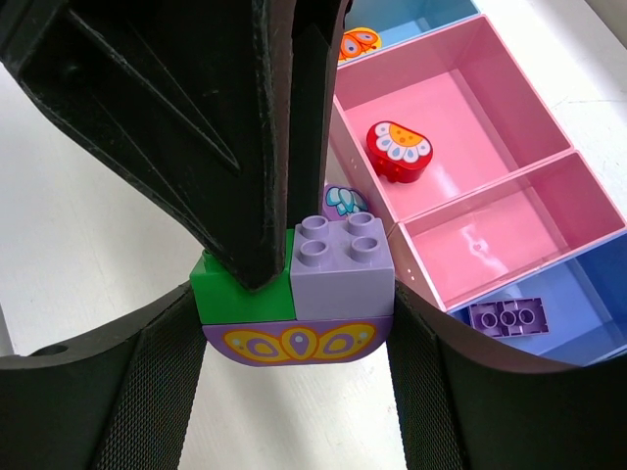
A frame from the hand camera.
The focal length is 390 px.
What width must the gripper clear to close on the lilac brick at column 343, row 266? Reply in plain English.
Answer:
Looks like 1.2 inches.
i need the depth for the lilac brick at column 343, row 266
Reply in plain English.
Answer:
Roughly 4.6 inches.
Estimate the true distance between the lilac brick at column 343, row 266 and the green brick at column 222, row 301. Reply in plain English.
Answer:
Around 1.6 inches, point to point.
